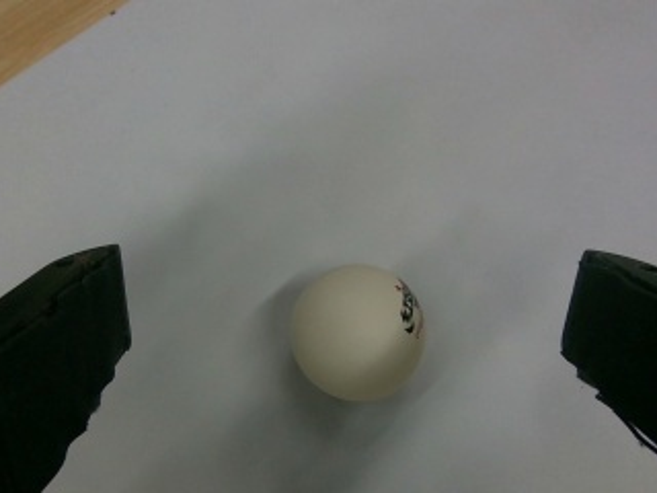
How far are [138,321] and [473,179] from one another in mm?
135

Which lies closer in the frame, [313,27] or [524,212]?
[524,212]

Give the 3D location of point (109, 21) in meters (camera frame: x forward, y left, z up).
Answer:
(0.196, 0.099, 0.102)

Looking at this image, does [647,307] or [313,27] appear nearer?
[647,307]

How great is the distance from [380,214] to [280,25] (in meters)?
0.099

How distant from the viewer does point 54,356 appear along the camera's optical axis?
0.065 m

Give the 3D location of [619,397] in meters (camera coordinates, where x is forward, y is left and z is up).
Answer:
(0.077, -0.049, -0.025)

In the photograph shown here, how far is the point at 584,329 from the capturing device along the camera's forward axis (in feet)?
0.275

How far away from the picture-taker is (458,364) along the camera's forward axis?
0.152m

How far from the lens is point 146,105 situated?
181 mm

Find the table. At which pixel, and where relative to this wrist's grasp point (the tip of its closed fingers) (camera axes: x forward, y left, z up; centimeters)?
(485, 124), offset (6.8, -6.0, 5.7)

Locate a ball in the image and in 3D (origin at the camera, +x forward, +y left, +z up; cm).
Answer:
[358,331], at (11.8, -0.8, -2.2)

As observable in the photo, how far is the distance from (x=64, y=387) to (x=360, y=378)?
2.98 inches

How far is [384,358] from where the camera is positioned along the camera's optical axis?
120 mm

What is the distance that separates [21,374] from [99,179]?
0.130m

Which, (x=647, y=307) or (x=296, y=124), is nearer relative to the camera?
(x=647, y=307)

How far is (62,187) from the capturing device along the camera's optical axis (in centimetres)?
16.9

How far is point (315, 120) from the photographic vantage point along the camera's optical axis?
0.594 feet

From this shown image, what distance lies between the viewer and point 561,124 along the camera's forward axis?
0.183 metres
